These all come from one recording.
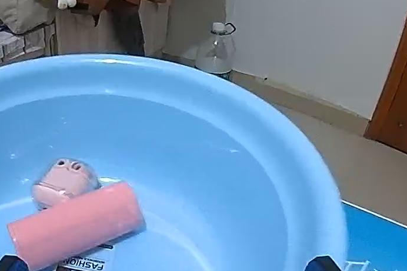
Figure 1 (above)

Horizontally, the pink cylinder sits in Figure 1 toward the left.
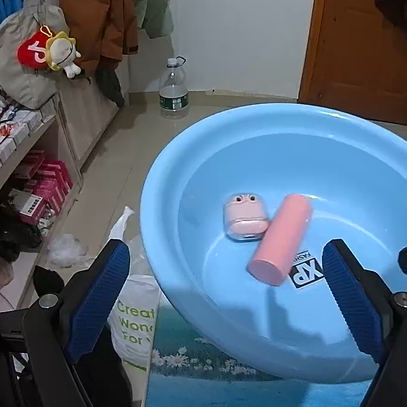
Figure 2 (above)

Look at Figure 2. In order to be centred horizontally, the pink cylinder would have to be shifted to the left.
